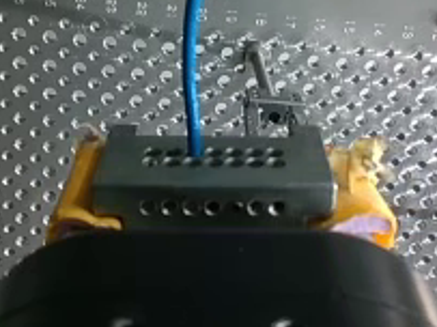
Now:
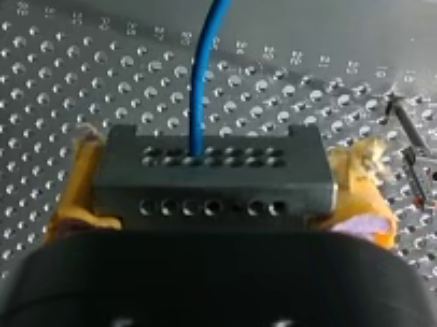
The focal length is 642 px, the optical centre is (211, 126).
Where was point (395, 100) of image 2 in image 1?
[249, 45]
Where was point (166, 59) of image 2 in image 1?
[1, 21]
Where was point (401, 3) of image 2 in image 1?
out of view
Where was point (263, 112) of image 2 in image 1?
[115, 71]
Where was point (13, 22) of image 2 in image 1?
out of view
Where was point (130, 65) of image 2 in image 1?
out of view
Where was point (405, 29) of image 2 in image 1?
out of view
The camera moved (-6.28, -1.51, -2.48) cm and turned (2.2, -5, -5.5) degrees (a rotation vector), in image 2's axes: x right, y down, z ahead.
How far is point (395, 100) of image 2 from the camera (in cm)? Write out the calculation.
In image 1: (249, 45)
Lens distortion: small
Corrected for the turn = (249, 45) rotated by (-2.2, 5, 5.5) degrees = (312, 76)
Parallax in x = 312 − 395 = -83 px
Pixels from centre = 312 − 211 = 101 px
Depth = (focal length × move right − pixels from centre × move ahead) / parallax = (642 × (-6.28) − 101 × (-2.48)) / (-83) = (-4031.76 − (-250.48)) / (-83) = -3781.28 / (-83) = 45.6 cm
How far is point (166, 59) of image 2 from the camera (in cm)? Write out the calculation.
In image 1: (1, 21)
Lens distortion: small
Corrected for the turn = (1, 21) rotated by (-2.2, 5, 5.5) degrees = (72, 32)
Parallax in x = 72 − 166 = -94 px
Pixels from centre = 72 − 211 = -139 px
Depth = (focal length × move right − pixels from centre × move ahead) / parallax = (642 × (-6.28) − (-139) × (-2.48)) / (-94) = (-4031.76 − 344.72) / (-94) = -4376.48 / (-94) = 46.6 cm
